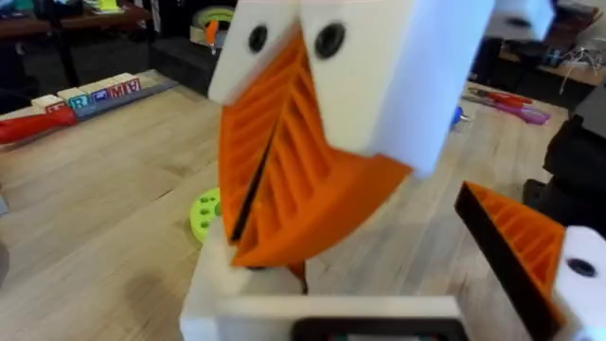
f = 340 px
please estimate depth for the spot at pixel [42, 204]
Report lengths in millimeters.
about 384 mm
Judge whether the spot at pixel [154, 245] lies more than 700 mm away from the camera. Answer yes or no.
no
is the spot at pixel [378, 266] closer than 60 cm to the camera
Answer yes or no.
yes
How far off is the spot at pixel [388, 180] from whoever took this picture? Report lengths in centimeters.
about 10.6 cm
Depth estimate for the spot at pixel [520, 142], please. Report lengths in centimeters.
about 62.9 cm
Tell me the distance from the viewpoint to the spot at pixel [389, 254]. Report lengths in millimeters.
about 380 mm
